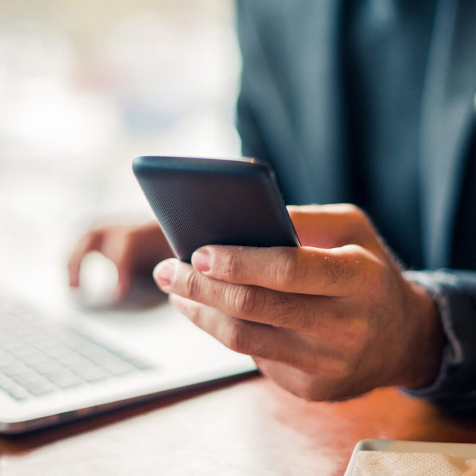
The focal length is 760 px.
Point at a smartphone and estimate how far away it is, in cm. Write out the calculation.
Pixel: (215, 201)
Endpoints: (139, 183), (291, 221)
Apparent span = sqrt((291 - 139)**2 + (221 - 183)**2) = 157 px
Actual span ~ 6.8 cm
Depth = focal length * actual span / apparent span = 760 * 6.8 / 157 = 32.9 cm
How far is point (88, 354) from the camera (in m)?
0.44
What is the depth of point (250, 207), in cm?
32.5
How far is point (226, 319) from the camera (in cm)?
37.3
